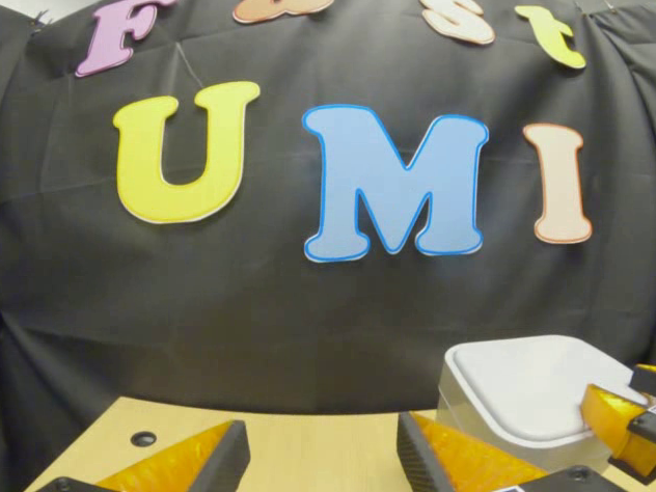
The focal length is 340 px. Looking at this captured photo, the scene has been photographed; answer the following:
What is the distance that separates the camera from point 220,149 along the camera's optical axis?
0.588 metres

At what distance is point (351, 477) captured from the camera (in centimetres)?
42.6

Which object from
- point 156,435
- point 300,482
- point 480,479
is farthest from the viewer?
point 156,435

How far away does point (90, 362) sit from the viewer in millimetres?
595

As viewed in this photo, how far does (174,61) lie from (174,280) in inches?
21.98

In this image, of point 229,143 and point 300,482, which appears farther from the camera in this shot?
point 229,143

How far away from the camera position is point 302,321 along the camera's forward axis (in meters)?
0.595

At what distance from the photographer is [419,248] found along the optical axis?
0.598 metres

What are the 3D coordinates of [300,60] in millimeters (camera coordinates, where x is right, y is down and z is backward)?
(-52, -442, -592)

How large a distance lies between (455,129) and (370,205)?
25.9 centimetres

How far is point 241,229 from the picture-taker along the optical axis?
1.938 ft

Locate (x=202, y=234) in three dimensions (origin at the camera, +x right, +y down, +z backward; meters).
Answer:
(-0.233, -0.029, -0.589)

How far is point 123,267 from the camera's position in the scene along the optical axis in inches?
22.94

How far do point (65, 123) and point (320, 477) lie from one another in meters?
1.031

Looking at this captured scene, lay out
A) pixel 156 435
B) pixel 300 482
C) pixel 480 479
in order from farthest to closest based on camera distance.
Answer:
1. pixel 156 435
2. pixel 300 482
3. pixel 480 479

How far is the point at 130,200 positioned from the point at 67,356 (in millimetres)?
479

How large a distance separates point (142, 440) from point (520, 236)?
915 millimetres

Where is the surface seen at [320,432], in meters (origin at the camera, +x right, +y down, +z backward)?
(-0.013, 0.422, -0.567)

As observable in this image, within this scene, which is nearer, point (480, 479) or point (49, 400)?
point (480, 479)

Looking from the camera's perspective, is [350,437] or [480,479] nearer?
[480,479]

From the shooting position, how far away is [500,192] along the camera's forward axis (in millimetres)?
606

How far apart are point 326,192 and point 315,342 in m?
0.314

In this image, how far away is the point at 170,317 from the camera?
58.9 centimetres
